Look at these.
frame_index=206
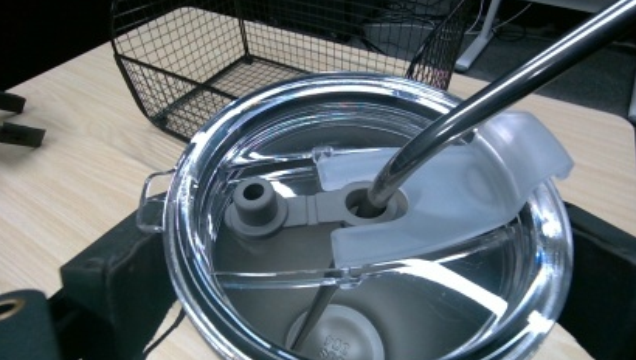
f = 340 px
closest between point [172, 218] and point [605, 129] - Point [172, 218]
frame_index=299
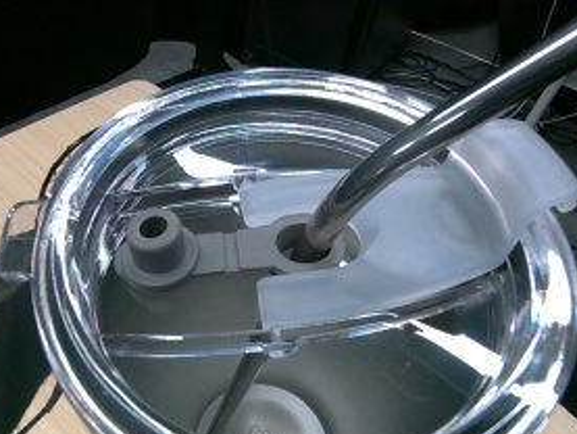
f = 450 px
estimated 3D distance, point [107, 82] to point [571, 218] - 156.6 centimetres
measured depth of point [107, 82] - 136.0 centimetres
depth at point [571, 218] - 158.1 centimetres
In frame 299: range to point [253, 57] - 184.5 centimetres
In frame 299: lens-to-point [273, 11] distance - 168.2 centimetres
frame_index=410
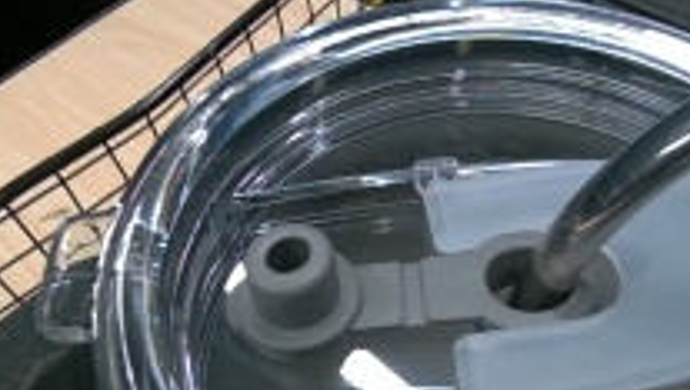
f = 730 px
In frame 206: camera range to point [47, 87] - 50.5 centimetres
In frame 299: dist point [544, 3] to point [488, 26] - 27.9 centimetres
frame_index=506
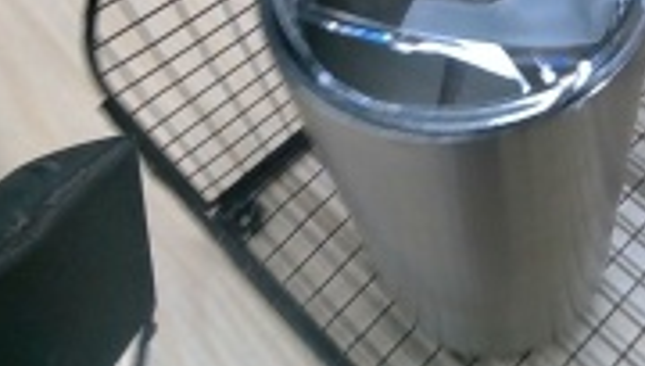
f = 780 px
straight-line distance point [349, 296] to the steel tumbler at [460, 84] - 17.5 centimetres
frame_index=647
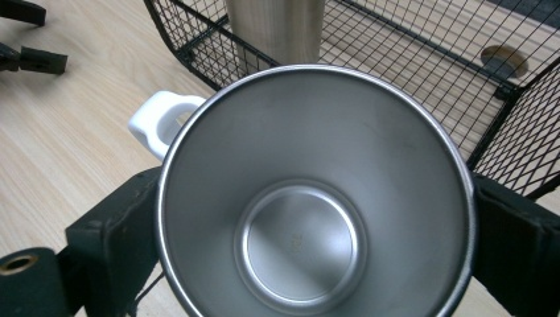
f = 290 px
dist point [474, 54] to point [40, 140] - 47.4 centimetres
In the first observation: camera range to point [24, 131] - 38.9 centimetres
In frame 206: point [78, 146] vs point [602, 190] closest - Point [602, 190]
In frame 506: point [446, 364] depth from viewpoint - 29.1 centimetres
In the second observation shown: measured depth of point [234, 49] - 177.1 centimetres
